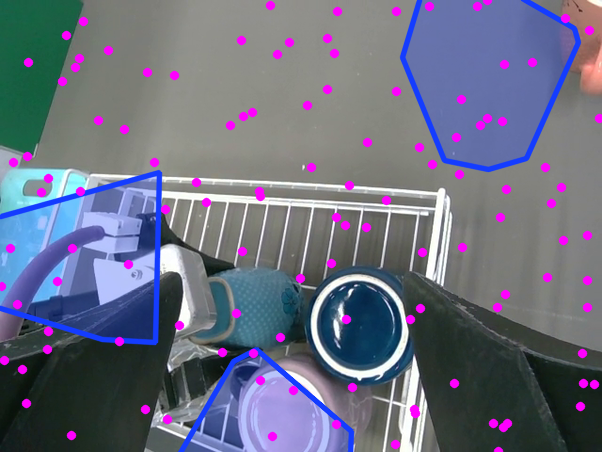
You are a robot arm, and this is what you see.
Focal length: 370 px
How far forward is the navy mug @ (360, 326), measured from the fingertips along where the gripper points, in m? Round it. 0.03
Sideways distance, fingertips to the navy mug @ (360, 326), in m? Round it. 0.04 right
